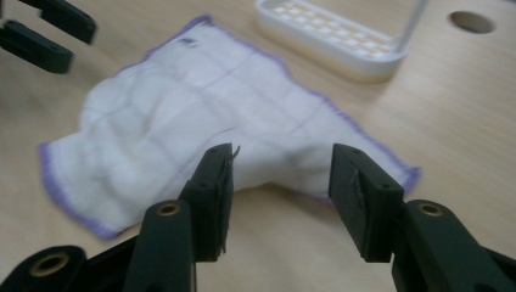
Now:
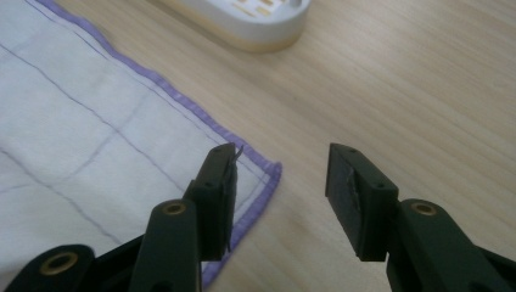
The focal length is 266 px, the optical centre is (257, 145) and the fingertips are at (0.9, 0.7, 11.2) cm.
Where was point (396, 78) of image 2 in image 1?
[467, 100]
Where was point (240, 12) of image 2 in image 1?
[360, 55]
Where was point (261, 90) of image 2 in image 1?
[374, 107]
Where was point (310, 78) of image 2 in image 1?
[407, 100]
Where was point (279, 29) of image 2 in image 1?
[385, 67]
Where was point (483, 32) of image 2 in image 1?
out of view
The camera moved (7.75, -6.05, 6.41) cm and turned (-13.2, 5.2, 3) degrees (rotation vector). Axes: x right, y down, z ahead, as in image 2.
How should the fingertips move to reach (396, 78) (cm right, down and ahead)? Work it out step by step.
In image 1: (467, 100)
Lens distortion: small
With the camera's turn undone = (467, 100) rotated by (13.2, -5.2, -3) degrees = (439, 28)
Disparity in y = 28 − 78 = -50 px
Pixels from centre = 28 − 145 = -117 px
Depth = (focal length × move down − pixels from centre × move ahead) / disparity = (266 × (-6.05) − (-117) × 6.41) / (-50) = (-1609.3 − (-749.97)) / (-50) = -859.33 / (-50) = 17.2 cm
Right of the camera = (x − centre x) × depth / focal length = (396 − 257) × 17.2 / 266 = 9.0 cm
Down from the camera = (y − centre y) × depth / focal length = (78 − 145) × 17.2 / 266 = -4.3 cm
Offset = (right, down, depth) − fingertips = (9.0, -4.3, 17.2) − (0.9, 0.7, 11.2) = (8.1, -5.0, 6.0) cm
If I closed now, would that point be between the fingertips? no
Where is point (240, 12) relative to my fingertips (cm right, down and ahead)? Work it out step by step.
In image 1: (360, 55)
Lens distortion: small
With the camera's turn undone = (360, 55) rotated by (13.2, -5.2, -3) degrees = (336, -22)
Disparity in x = 336 − 240 = 96 px
Pixels from centre = 336 − 257 = 79 px
Depth = (focal length × move right − pixels from centre × move ahead) / disparity = (266 × 7.75 − 79 × 6.41) / 96 = (2061.5 − 506.39) / 96 = 1555.11 / 96 = 16.2 cm
Right of the camera = (x − centre x) × depth / focal length = (240 − 257) × 16.2 / 266 = -1.0 cm
Down from the camera = (y − centre y) × depth / focal length = (12 − 145) × 16.2 / 266 = -8.1 cm
Offset = (right, down, depth) − fingertips = (-1.0, -8.1, 16.2) − (0.9, 0.7, 11.2) = (-1.9, -8.8, 5.0) cm
If I closed now, would that point be between the fingertips? no
